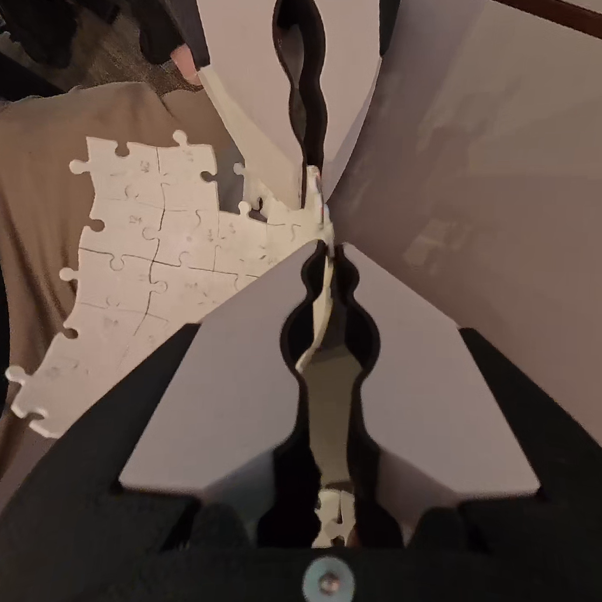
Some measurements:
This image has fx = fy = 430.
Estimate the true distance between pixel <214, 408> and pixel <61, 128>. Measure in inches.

~13.1 inches

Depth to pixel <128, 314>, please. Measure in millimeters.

About 183 millimeters.

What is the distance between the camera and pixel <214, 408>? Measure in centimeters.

Close to 7.8 centimeters.

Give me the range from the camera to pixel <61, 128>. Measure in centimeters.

The camera is 32.9 centimeters from pixel <61, 128>.

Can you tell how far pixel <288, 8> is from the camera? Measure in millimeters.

Pixel <288, 8> sits about 151 millimeters away.

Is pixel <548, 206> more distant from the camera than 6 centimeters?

Yes.

